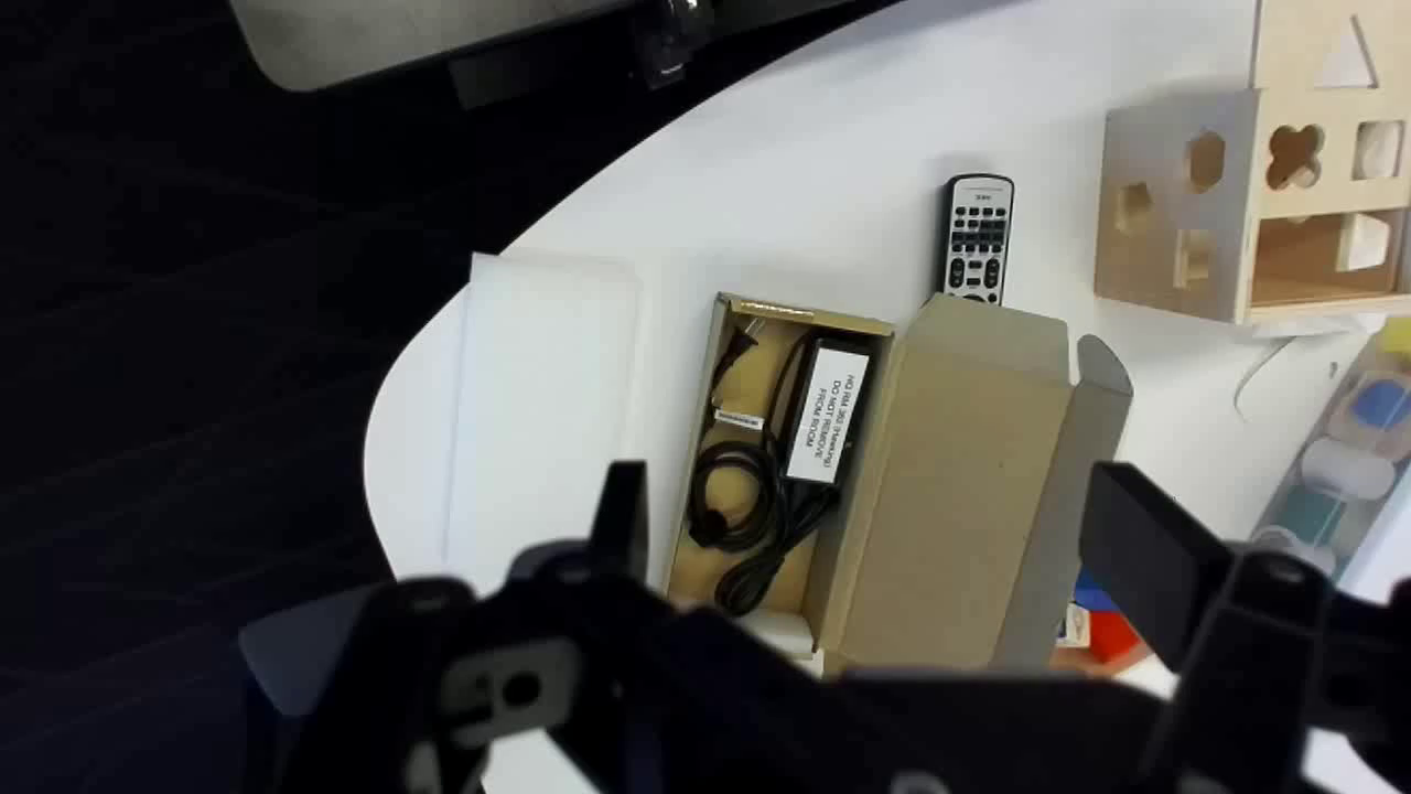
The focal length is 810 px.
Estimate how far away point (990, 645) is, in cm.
55.7
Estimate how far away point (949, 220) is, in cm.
58.3
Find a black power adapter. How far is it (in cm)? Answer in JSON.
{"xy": [827, 415], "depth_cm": 58.9}
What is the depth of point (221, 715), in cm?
140.7
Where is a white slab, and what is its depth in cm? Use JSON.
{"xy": [545, 407], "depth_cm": 58.5}
